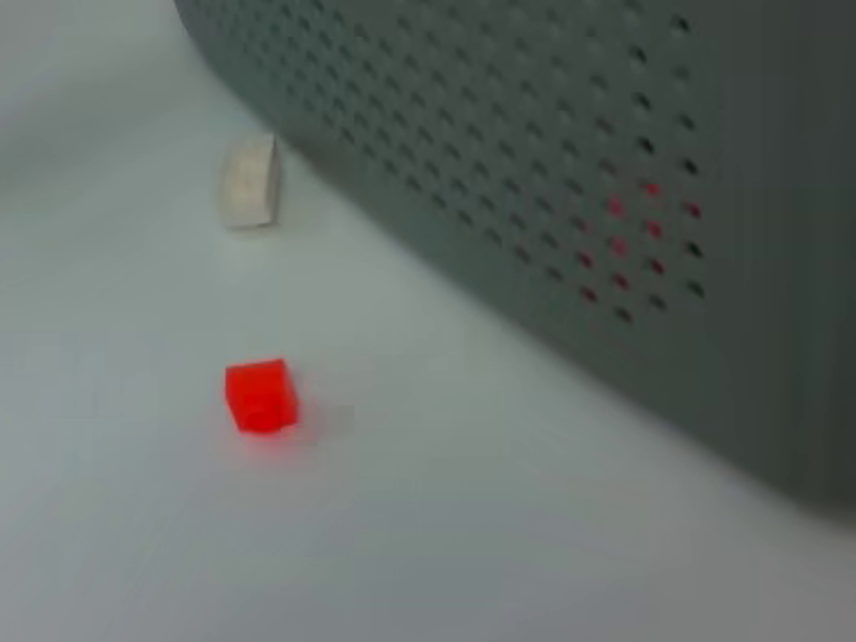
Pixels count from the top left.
**A hand reaching in from which edge of the photo is more likely to knock the small red block @ (261, 387), left or right?**
left

**Scanning upward from the bottom edge of the image, which of the small red block @ (261, 387) or the small pale block @ (249, 178) do you hit last?**
the small pale block

